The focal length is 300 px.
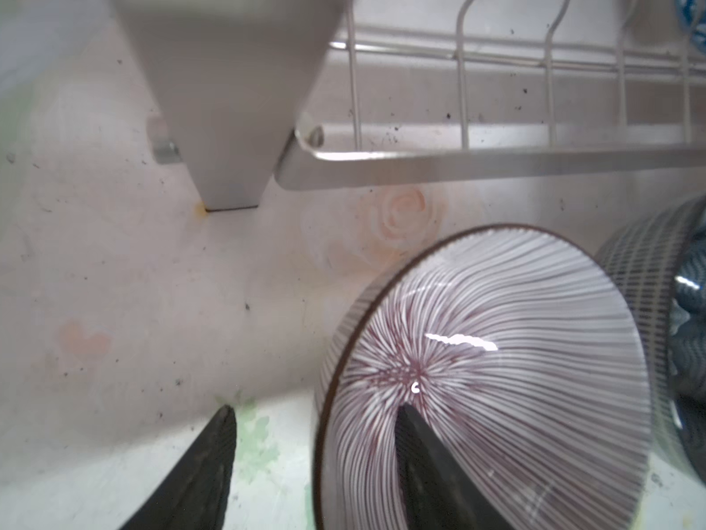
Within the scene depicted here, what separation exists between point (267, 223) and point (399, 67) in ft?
0.299

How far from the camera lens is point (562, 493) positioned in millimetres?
119

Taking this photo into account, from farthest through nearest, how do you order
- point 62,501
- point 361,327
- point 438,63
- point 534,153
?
point 534,153 > point 438,63 > point 62,501 > point 361,327

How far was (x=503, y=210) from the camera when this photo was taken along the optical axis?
16.3 centimetres

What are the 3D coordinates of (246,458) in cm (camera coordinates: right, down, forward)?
(-4.3, 7.2, 11.6)

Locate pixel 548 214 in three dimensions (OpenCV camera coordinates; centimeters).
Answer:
(10.4, -2.6, 17.5)

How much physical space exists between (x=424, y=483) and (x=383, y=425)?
4.7cm

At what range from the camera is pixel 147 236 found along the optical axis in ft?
0.328

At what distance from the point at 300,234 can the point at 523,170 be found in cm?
12.4

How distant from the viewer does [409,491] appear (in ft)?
0.317

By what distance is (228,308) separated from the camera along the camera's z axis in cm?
11.2

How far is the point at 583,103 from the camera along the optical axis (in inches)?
7.23

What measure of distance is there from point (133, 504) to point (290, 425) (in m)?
0.060

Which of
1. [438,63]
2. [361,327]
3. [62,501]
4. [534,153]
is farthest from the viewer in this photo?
[534,153]

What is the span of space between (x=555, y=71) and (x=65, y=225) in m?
0.241

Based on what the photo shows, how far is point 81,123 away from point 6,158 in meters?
0.025

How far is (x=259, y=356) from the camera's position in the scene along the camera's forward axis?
0.117 metres

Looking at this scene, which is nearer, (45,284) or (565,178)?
(45,284)

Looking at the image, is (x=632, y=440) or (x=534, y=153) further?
(x=534, y=153)

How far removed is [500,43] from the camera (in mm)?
159

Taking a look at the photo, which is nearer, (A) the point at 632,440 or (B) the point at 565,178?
(A) the point at 632,440

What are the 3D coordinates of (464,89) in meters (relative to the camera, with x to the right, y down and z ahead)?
(0.053, -0.080, 0.151)

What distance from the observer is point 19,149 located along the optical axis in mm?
84
